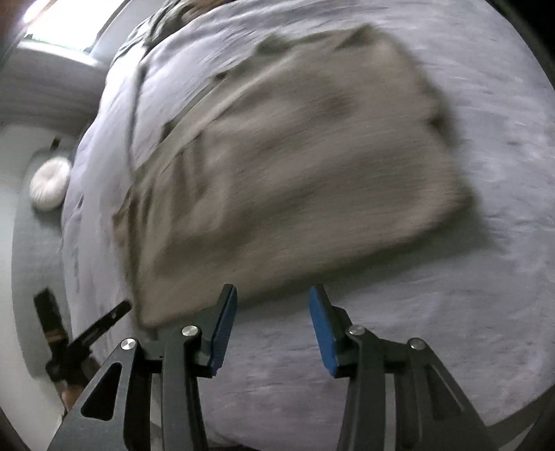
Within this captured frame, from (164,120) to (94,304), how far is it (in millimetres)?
523

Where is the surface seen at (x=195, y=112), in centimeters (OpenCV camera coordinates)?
(-11.0, -18.0, 25.7)

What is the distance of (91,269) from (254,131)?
0.584 m

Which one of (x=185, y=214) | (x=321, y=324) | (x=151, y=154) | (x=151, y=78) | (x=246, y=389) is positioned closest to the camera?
(x=321, y=324)

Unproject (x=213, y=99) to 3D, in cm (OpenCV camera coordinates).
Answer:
(-7.8, -18.7, 23.8)

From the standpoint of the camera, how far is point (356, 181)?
13.4 cm

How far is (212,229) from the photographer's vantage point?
0.209 meters

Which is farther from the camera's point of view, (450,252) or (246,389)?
(246,389)

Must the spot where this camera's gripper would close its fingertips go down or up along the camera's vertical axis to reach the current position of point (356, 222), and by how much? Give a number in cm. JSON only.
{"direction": "up", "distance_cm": 4.6}

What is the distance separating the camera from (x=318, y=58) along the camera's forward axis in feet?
0.522

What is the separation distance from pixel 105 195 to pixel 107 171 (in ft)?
0.219

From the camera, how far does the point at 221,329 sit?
0.081 meters

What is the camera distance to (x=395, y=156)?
12.0 centimetres

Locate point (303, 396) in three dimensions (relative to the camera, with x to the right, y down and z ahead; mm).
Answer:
(27, 130, 137)

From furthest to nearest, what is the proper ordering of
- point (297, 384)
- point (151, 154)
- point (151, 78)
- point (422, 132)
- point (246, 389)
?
1. point (151, 78)
2. point (151, 154)
3. point (246, 389)
4. point (297, 384)
5. point (422, 132)

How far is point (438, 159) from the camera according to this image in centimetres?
10.2

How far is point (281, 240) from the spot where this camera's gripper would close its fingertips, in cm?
4.8

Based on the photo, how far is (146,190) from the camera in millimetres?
312

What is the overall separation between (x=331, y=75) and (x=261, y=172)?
11.9 cm

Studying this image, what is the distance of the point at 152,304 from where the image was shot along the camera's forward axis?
0.263 meters

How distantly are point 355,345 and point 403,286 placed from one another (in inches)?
2.62

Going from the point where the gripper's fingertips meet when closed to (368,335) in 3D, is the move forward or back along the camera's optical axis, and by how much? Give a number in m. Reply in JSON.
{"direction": "back", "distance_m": 0.060}

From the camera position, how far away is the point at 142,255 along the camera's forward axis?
0.960 feet

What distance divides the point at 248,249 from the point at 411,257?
0.417 ft

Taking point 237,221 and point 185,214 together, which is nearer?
point 237,221

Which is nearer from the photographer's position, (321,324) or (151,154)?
(321,324)

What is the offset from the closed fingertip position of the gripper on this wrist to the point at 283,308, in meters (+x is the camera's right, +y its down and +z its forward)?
(0.008, 0.018, 0.026)
